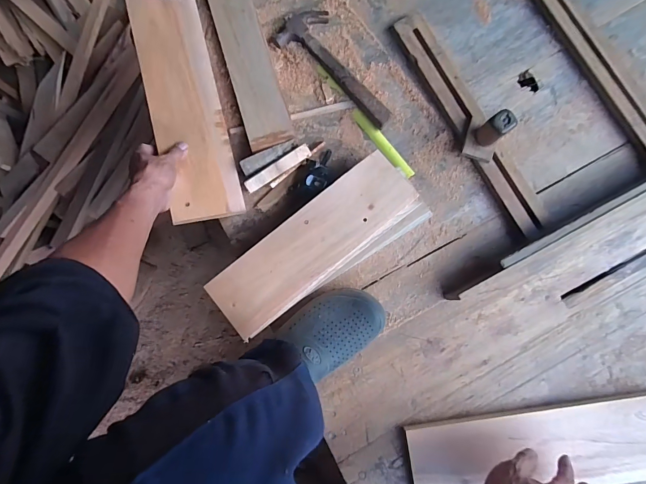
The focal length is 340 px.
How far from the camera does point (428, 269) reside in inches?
23.19

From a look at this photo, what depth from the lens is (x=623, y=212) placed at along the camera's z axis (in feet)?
2.03

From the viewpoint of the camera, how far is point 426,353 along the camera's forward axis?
570 millimetres

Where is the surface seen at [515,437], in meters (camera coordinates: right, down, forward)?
(0.293, 0.298, 0.533)

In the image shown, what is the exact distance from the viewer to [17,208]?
3.401 ft

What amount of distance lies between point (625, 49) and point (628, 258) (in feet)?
1.36

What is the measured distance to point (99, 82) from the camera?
1.14 metres

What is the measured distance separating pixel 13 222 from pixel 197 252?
554mm

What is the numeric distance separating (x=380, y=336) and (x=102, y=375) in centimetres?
43.4

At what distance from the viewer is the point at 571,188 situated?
2.092ft

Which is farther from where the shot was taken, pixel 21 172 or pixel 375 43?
pixel 21 172

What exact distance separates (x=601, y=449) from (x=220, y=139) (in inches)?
30.66

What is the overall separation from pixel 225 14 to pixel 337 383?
2.257ft

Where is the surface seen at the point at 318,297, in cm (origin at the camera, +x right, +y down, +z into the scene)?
(-0.7, 9.0, 55.3)

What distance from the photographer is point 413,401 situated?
557 millimetres

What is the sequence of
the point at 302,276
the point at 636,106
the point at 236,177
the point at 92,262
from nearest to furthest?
1. the point at 92,262
2. the point at 302,276
3. the point at 236,177
4. the point at 636,106

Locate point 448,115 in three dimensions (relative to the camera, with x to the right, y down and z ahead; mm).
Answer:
(225, -227, 626)

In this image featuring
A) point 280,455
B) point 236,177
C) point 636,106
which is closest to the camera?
point 280,455

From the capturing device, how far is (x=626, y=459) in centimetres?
54.0

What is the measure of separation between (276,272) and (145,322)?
0.89 metres

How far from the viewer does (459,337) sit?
0.57 m

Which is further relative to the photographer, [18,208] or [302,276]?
[18,208]

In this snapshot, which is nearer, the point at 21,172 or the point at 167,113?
the point at 167,113
